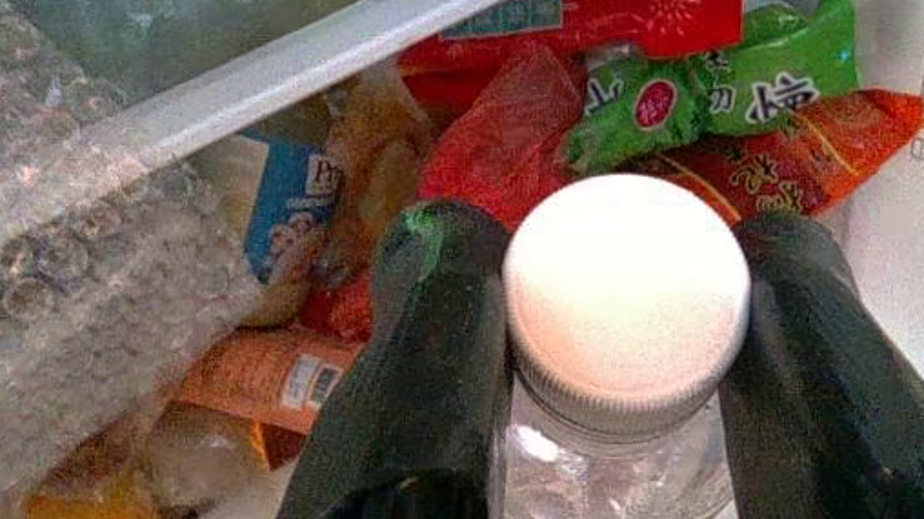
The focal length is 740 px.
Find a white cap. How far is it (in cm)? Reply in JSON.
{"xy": [626, 277], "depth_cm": 8.3}
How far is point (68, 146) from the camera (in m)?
0.184
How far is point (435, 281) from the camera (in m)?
0.078
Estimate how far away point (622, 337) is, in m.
0.080
